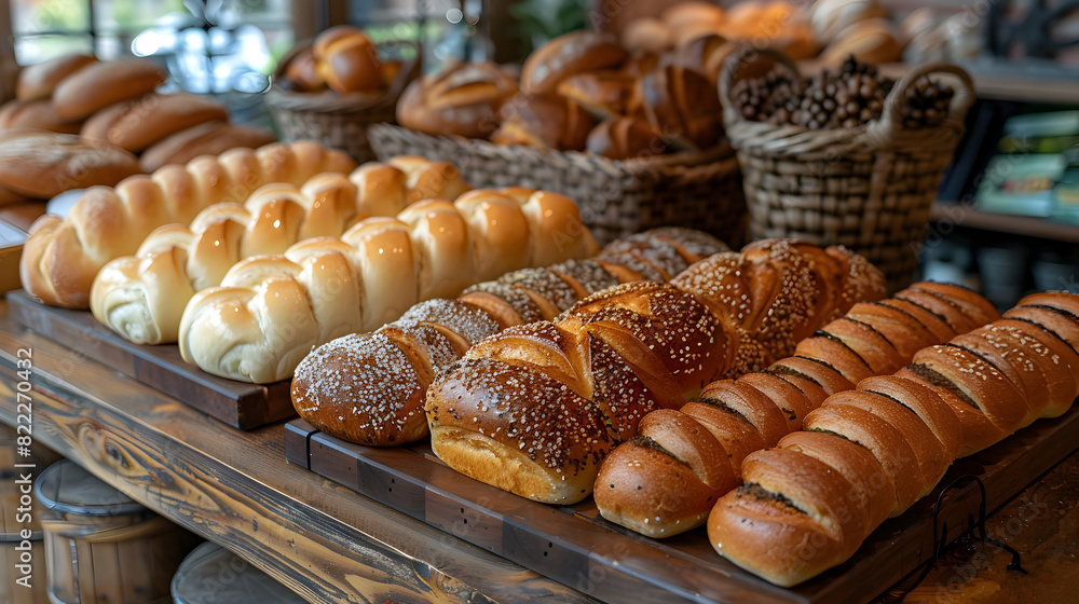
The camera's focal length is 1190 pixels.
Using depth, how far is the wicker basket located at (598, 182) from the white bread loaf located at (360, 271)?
300 mm
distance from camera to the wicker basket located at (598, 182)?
1148 mm
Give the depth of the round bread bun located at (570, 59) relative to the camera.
1281 mm
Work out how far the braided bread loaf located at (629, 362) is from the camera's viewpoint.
783 mm
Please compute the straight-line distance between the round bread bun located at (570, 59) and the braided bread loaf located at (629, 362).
581 mm
